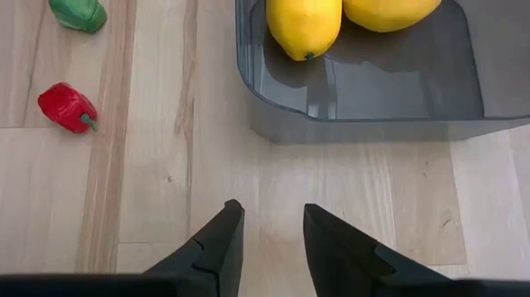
As a shutter curtain closes across the frame starting from the left, which is hidden last, the green pepper near (80, 13) or the yellow lemon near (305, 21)?
the yellow lemon

If the image were rotated 180 degrees, which side of the yellow lemon would the green pepper near (80, 13) be on, left or right?
right

